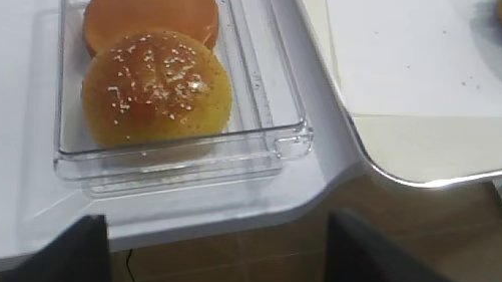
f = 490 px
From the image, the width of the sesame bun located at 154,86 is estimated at 8.6 centimeters.
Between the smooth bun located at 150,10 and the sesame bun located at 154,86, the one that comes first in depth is the sesame bun.
